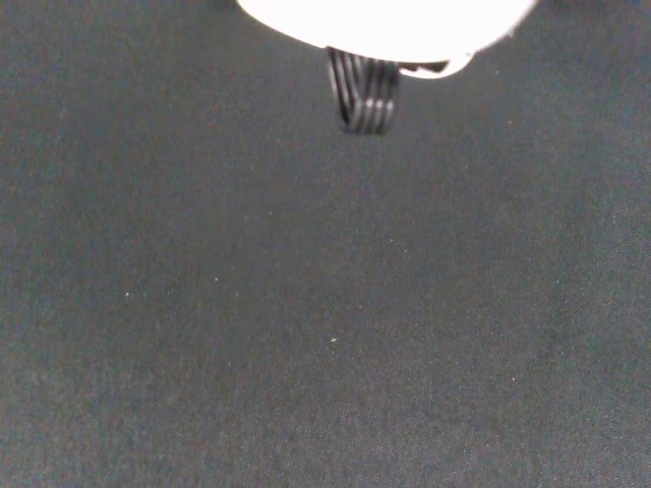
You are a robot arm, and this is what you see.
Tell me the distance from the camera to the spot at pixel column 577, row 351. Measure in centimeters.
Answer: 20.4 centimeters
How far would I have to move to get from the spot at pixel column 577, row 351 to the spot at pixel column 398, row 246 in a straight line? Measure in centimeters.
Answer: 6.7 centimeters
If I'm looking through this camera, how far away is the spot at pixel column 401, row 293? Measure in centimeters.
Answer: 20.7 centimeters
